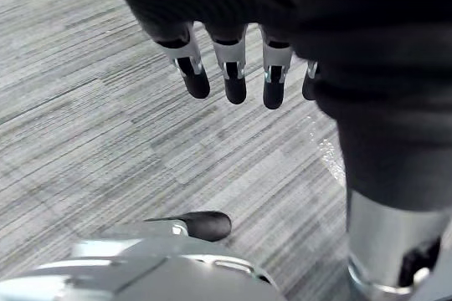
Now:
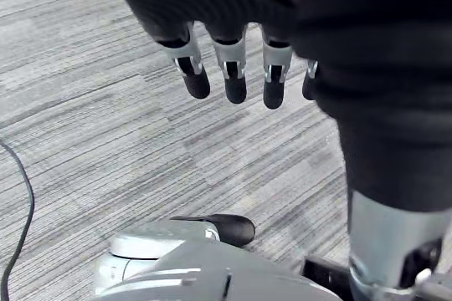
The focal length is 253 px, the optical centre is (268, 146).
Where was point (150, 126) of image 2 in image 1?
[113, 131]
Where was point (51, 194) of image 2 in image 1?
[15, 210]
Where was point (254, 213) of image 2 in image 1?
[229, 207]
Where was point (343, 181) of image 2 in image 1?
[318, 167]
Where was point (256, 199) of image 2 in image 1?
[231, 193]
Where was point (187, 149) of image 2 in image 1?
[154, 150]
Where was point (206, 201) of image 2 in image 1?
[178, 200]
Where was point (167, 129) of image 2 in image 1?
[132, 131]
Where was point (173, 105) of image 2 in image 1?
[136, 107]
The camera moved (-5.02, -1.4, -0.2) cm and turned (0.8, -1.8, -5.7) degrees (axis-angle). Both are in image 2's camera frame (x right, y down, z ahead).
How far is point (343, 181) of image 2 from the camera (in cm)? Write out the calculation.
Same point in image 1: (318, 167)
Lens distortion: small
With the camera's turn undone = (318, 167) rotated by (-0.8, 1.8, 5.7) degrees = (324, 176)
Parallax in x = 324 - 343 = -19 px
Pixels from centre = 324 - 268 = 56 px
Depth = (focal length · move right - pixels from centre · move ahead) / parallax = (253 · (-5.02) - 56 · (-0.2)) / (-19) = (-1270.06 - (-11.2)) / (-19) = -1258.86 / (-19) = 66.3 cm
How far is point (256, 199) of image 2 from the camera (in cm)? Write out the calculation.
Same point in image 1: (231, 193)
Lens distortion: small
With the camera's turn undone = (231, 193) rotated by (-0.8, 1.8, 5.7) degrees = (234, 193)
Parallax in x = 234 - 256 = -22 px
Pixels from centre = 234 - 268 = -34 px
Depth = (focal length · move right - pixels from centre · move ahead) / parallax = (253 · (-5.02) - (-34) · (-0.2)) / (-22) = (-1270.06 - 6.8) / (-22) = -1276.86 / (-22) = 58.0 cm
